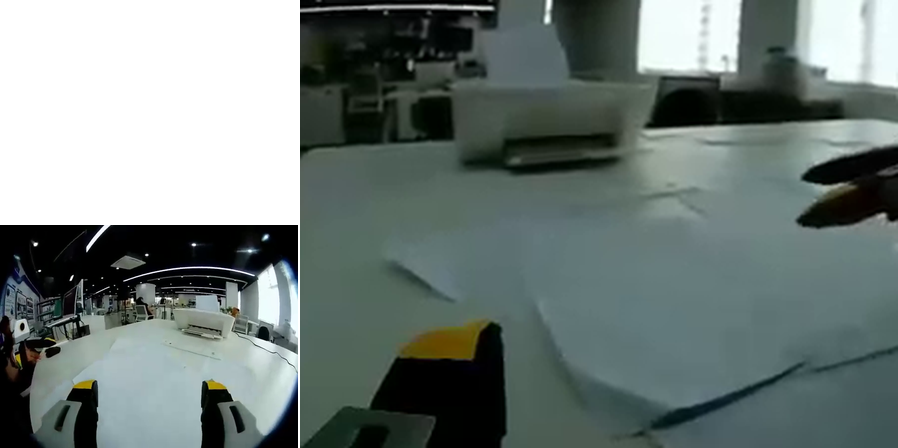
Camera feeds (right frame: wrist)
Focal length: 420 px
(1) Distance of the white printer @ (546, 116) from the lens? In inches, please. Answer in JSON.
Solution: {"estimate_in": 32.4}
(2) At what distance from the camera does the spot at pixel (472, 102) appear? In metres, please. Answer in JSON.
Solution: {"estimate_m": 0.729}
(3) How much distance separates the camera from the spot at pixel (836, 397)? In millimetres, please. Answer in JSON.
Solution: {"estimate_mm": 208}
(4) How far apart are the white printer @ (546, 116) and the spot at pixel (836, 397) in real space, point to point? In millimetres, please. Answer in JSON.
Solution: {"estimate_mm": 735}
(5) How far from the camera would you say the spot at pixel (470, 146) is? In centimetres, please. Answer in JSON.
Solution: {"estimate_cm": 79.1}
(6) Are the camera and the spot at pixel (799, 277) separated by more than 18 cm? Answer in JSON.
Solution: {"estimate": true}
